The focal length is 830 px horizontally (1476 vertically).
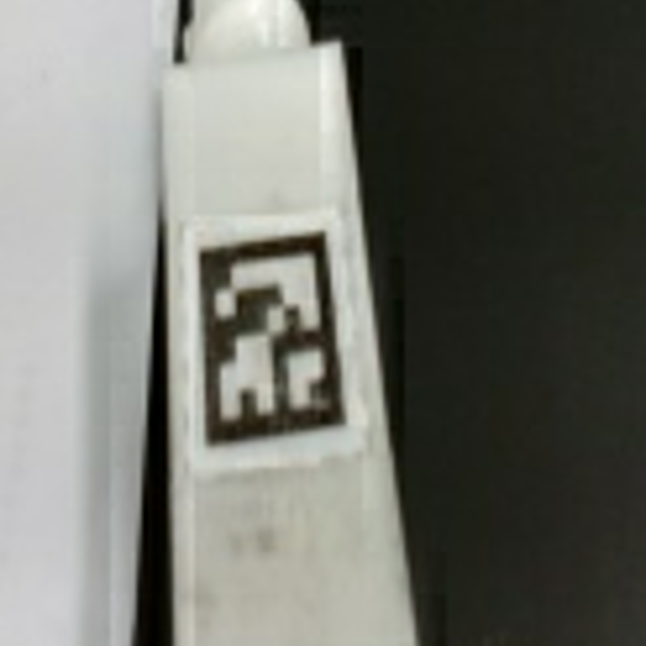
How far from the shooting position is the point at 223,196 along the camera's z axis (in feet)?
0.422

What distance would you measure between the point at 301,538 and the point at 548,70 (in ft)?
0.335

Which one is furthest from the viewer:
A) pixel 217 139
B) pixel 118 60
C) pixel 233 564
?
pixel 118 60

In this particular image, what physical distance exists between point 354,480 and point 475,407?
0.049 meters

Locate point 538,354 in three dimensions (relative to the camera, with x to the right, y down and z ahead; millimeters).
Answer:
(40, 3, 160)

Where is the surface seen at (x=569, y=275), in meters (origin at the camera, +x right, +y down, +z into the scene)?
(0.048, -0.005, 0.166)

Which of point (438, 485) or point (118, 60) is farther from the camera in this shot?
point (118, 60)

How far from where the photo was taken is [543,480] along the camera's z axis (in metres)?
0.151

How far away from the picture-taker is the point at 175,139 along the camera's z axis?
13.3cm

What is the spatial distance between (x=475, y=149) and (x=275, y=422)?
0.253ft

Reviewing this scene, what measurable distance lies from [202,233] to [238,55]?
2.5cm

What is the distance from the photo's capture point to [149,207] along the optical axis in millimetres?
166

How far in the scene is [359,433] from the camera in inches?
4.53

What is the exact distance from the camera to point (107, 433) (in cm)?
14.9

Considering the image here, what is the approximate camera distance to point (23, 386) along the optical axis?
151 millimetres

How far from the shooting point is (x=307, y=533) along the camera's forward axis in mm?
110

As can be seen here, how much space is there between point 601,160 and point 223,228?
0.089 m

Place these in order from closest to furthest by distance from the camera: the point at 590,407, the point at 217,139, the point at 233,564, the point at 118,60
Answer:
the point at 233,564, the point at 217,139, the point at 590,407, the point at 118,60

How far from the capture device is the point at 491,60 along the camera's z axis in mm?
184

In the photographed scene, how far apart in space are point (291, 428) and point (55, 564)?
0.051 metres

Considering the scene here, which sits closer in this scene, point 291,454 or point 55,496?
point 291,454

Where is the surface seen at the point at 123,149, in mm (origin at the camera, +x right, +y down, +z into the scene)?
(-42, -20, 171)

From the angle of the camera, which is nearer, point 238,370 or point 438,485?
point 238,370
